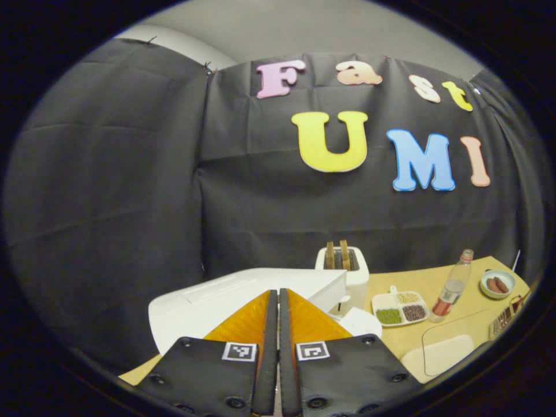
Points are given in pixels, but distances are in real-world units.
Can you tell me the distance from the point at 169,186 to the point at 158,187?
60mm

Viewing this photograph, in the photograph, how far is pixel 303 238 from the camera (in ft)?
2.710

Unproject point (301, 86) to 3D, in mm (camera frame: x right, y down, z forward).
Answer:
(122, -728, 768)

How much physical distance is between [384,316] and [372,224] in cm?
46.2

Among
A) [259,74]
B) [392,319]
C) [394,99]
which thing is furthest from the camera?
[259,74]

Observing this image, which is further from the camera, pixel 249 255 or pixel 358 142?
pixel 249 255

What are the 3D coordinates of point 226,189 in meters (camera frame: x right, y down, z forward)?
(-0.255, -0.110, 0.890)

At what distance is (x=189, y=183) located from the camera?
879mm

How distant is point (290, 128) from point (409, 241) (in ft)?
2.631

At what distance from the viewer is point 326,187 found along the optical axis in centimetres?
77.2

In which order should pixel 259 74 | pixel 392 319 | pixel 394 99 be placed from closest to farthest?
pixel 392 319, pixel 394 99, pixel 259 74

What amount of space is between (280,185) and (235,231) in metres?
0.342

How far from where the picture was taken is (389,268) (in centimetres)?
70.5

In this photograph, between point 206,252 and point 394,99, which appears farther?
point 206,252

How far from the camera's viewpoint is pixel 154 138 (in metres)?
0.666

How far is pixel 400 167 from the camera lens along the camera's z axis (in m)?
0.654

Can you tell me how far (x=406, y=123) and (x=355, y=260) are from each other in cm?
73.4

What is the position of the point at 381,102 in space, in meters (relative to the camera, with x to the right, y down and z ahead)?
(0.492, -0.578, 0.641)

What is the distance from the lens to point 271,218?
85.0 cm

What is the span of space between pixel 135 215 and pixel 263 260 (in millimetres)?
647

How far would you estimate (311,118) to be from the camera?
2.479 feet

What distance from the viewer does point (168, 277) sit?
703 mm

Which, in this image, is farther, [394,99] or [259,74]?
[259,74]
